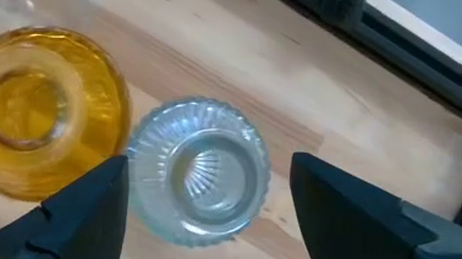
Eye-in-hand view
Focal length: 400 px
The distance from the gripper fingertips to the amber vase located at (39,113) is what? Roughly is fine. 3 inches
